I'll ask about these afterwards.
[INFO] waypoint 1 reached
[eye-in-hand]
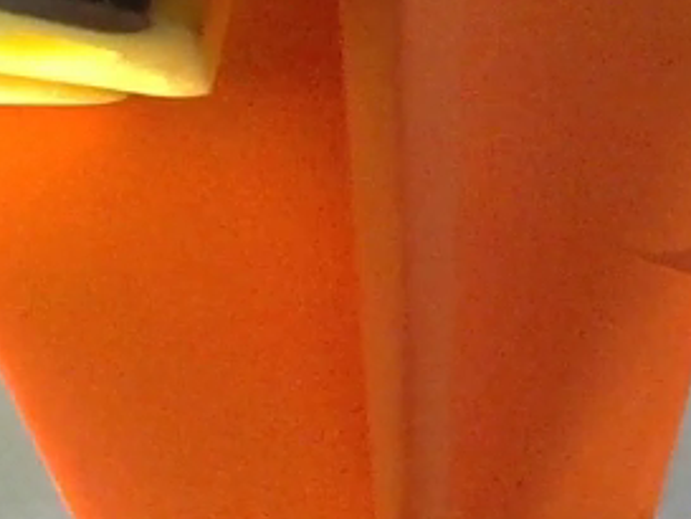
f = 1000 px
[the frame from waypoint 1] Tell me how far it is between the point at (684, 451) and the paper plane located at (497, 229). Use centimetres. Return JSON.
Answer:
{"value_cm": 3.1}
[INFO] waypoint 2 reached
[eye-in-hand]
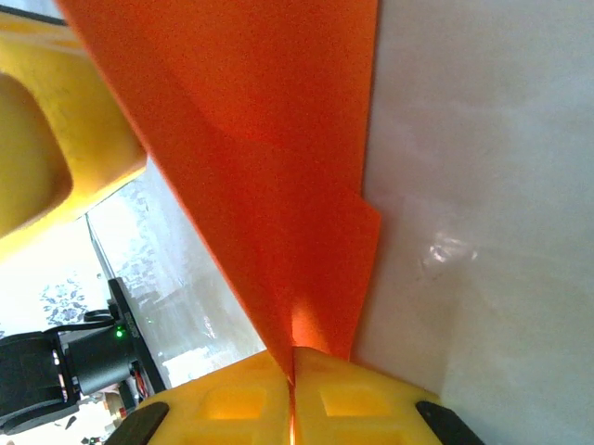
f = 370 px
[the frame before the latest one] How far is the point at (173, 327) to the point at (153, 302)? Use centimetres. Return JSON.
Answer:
{"value_cm": 0.3}
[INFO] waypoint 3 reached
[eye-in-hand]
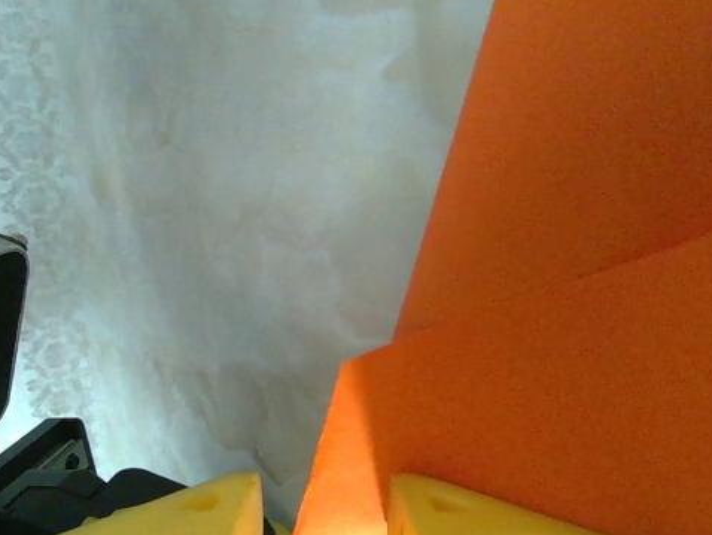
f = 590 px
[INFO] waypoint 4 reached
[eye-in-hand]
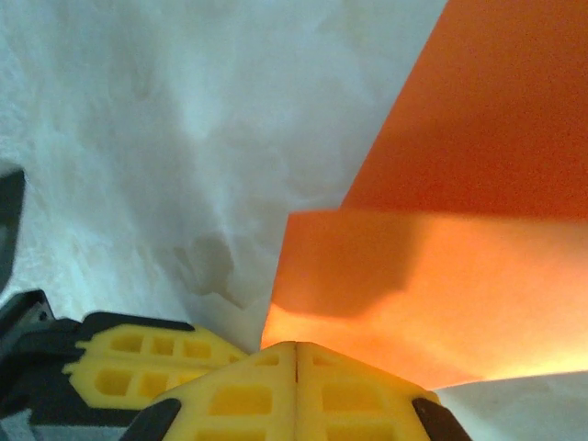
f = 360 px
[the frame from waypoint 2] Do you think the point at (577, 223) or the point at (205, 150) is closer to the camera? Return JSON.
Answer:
{"value": "point at (577, 223)"}
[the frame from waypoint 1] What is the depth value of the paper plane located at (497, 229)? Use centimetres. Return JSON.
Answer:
{"value_cm": 9.8}
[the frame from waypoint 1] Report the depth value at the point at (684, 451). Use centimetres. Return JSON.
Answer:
{"value_cm": 10.0}
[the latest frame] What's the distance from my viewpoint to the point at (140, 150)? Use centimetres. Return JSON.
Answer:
{"value_cm": 16.2}
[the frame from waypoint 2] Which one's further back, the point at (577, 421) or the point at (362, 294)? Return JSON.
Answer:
{"value": "point at (362, 294)"}
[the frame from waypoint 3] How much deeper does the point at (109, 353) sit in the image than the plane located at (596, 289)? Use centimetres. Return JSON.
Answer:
{"value_cm": 17.8}
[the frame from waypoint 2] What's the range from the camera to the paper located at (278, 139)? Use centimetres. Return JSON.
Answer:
{"value_cm": 7.4}
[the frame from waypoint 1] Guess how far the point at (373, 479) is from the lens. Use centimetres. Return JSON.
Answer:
{"value_cm": 9.7}
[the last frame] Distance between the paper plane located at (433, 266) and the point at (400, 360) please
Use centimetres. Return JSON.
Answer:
{"value_cm": 2.8}
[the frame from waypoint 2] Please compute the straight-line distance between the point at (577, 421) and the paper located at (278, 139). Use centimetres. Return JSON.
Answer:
{"value_cm": 6.4}
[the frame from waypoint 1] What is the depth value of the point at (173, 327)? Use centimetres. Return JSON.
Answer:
{"value_cm": 10.1}
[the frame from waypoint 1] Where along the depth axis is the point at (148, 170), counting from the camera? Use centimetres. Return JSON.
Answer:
{"value_cm": 10.2}
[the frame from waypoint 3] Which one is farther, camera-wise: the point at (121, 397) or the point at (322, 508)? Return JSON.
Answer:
{"value": "point at (121, 397)"}
